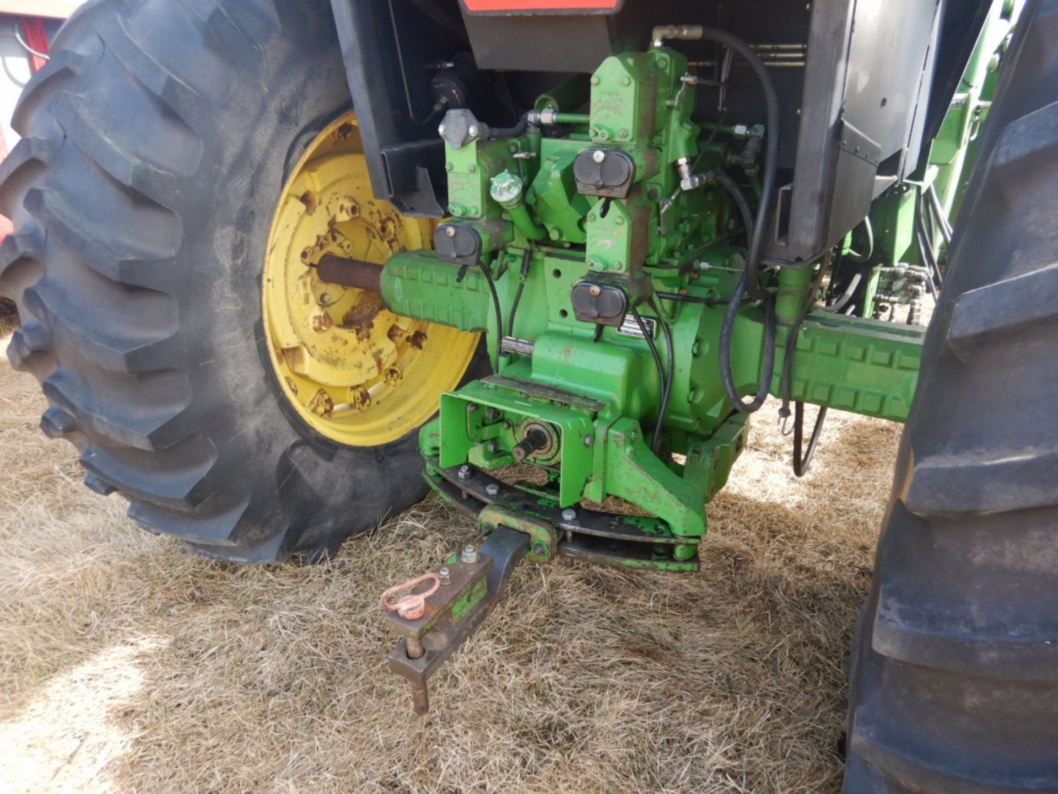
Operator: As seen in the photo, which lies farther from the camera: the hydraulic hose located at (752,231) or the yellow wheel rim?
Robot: The yellow wheel rim.
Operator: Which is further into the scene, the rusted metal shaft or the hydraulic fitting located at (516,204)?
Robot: The rusted metal shaft.
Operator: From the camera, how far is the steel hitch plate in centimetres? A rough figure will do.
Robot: ~191 centimetres.
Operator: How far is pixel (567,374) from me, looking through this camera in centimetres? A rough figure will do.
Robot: ~227 centimetres.
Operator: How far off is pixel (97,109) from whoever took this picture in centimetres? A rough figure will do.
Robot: ~208 centimetres.
